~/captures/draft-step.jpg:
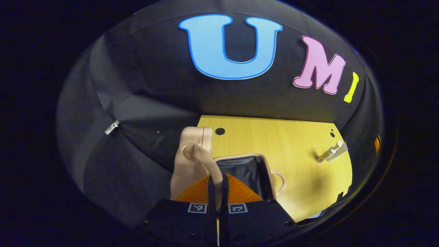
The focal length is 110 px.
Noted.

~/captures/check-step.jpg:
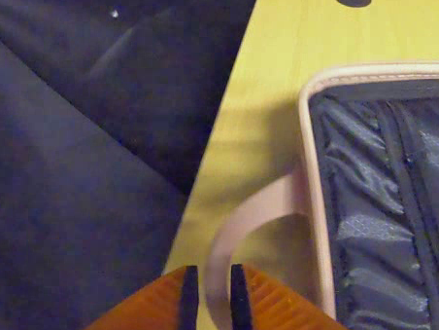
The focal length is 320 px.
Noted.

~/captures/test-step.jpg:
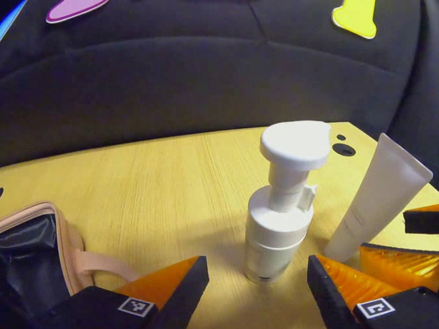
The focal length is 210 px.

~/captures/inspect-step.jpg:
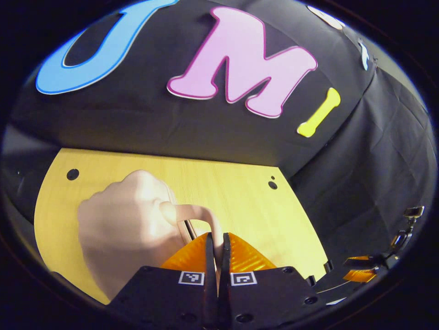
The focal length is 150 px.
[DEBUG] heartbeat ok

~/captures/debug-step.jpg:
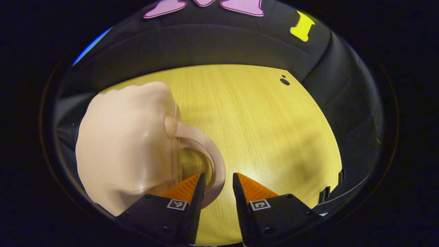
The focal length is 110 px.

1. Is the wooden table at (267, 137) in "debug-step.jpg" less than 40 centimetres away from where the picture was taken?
Yep.
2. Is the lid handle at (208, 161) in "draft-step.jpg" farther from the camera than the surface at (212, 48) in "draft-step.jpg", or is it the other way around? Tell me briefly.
The surface at (212, 48) in "draft-step.jpg", by depth.
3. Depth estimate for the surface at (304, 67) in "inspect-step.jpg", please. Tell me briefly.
27.6 centimetres, roughly.
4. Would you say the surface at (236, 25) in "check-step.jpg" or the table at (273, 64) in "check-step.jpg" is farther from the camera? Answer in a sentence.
The surface at (236, 25) in "check-step.jpg" is the more distant one.
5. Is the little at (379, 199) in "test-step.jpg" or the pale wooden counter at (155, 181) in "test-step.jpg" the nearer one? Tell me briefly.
The little.
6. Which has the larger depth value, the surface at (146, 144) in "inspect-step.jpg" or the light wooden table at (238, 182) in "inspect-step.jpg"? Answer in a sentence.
It would be the light wooden table at (238, 182) in "inspect-step.jpg".
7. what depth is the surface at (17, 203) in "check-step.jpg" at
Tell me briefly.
Looks like 30.8 centimetres.
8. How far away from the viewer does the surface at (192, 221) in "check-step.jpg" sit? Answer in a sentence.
That's 26.0 centimetres.
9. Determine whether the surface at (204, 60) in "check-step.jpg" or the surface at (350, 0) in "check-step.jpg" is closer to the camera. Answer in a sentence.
That would be the surface at (350, 0) in "check-step.jpg".
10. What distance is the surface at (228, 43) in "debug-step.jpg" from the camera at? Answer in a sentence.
That's 29.3 centimetres.
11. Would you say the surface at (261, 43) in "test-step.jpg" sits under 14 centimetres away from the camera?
Nope.
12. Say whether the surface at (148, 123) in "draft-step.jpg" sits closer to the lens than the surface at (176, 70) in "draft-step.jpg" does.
Nope.
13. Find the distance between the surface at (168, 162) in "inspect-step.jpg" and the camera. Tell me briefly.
56.7 centimetres from the camera.
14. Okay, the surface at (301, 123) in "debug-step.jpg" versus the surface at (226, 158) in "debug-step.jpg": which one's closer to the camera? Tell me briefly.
Going with the surface at (226, 158) in "debug-step.jpg".
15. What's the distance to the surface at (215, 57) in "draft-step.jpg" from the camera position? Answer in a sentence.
I'd say 31.6 centimetres.
